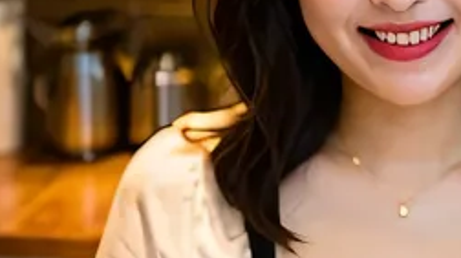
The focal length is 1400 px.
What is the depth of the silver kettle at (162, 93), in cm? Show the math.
Edges: (190, 42), (131, 146)
Actual size ~ 20.7 cm
Size in pixels = sqrt((190 - 131)**2 + (146 - 42)**2) = 120 px
Distance from the camera = focal length * actual size / size in pixels = 1400 * 20.7 / 120 = 241.5 cm
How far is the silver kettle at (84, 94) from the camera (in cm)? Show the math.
Edges: (83, 12), (85, 160)
Actual size ~ 25.6 cm
Size in pixels = sqrt((85 - 83)**2 + (160 - 12)**2) = 148 px
Distance from the camera = focal length * actual size / size in pixels = 1400 * 25.6 / 148 = 242.2 cm
